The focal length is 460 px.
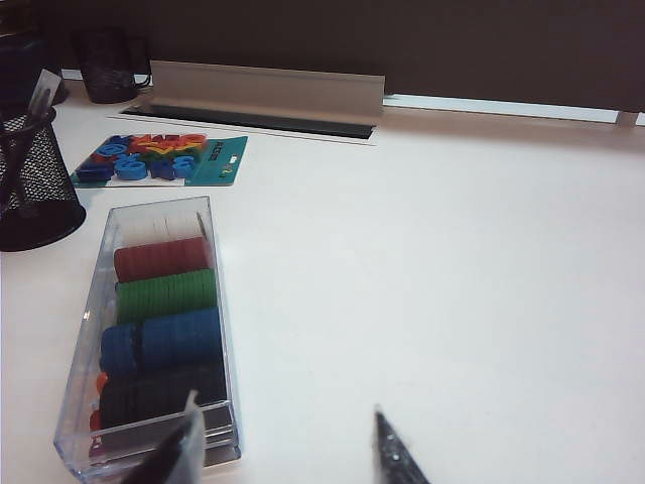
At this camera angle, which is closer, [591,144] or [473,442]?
[473,442]

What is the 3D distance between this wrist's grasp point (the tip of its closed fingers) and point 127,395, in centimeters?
14.9

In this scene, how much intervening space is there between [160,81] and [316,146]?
1.065 ft

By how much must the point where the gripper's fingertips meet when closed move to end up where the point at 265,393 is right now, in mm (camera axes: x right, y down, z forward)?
(-27, 50, 166)

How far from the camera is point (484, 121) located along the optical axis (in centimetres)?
62.7

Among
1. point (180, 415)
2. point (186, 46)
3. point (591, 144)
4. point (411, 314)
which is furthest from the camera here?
point (186, 46)

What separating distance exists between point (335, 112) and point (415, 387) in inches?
19.00

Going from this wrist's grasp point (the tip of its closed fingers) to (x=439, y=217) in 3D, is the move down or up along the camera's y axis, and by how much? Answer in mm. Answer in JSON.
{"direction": "up", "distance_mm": 58}

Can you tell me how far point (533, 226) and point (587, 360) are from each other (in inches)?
6.08

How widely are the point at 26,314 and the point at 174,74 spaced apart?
49.7 centimetres

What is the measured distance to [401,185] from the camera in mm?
473

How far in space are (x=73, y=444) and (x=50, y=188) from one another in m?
0.260

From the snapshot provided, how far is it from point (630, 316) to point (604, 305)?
0.017 meters

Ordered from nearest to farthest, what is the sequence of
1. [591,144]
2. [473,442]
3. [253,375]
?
[473,442], [253,375], [591,144]

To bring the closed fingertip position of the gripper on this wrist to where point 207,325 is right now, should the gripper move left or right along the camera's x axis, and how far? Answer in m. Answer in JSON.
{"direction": "left", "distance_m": 0.057}

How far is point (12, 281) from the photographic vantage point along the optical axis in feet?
1.142

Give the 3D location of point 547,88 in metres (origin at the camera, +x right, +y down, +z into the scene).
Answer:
(0.288, -0.200, 0.604)

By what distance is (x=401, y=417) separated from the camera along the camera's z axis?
247 mm

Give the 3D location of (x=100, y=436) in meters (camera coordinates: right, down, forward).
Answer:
(-0.098, 0.084, 0.197)

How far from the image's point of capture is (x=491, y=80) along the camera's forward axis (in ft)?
2.026

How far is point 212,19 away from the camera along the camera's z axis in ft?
2.225

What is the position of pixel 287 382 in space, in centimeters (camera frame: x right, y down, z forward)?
(-2.4, 8.3, 26.7)

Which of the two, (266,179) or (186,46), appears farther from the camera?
(186,46)

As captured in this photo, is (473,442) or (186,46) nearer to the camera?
(473,442)

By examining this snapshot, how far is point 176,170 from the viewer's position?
486mm

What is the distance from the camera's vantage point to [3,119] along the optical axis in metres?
0.394

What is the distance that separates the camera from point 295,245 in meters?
0.384
